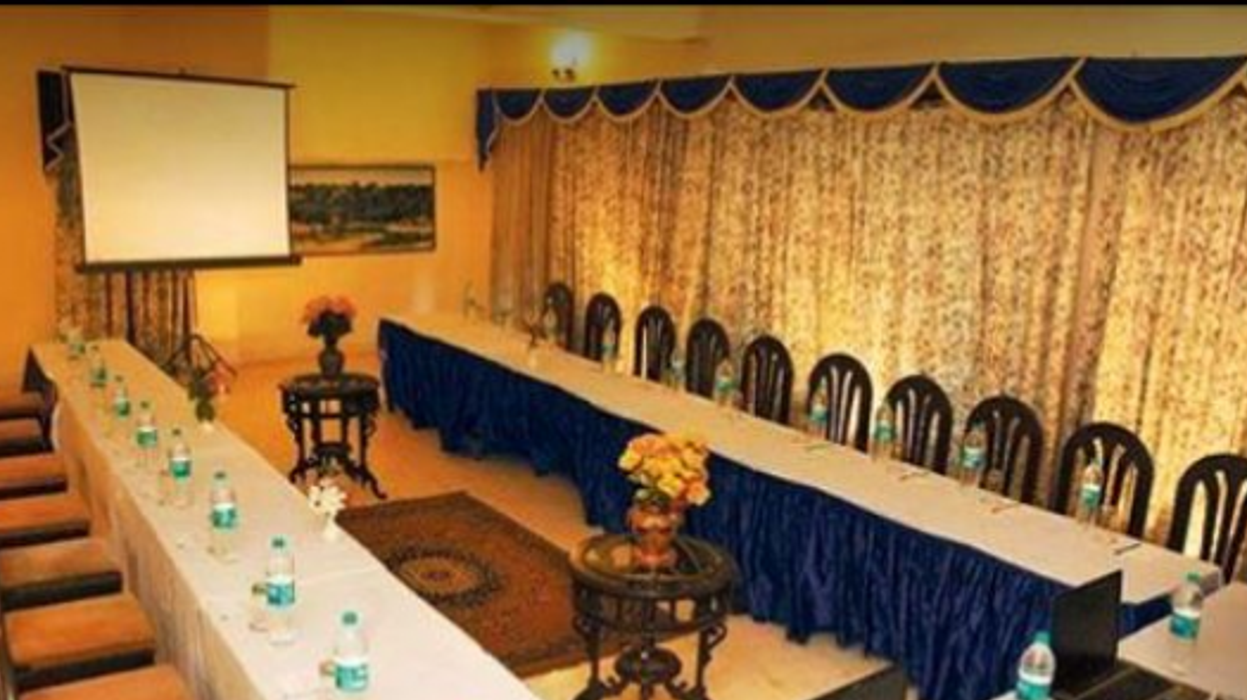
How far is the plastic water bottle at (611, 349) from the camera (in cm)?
665.6
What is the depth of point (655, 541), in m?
3.725
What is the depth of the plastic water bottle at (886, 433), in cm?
478.1
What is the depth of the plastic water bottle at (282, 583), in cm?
305.9
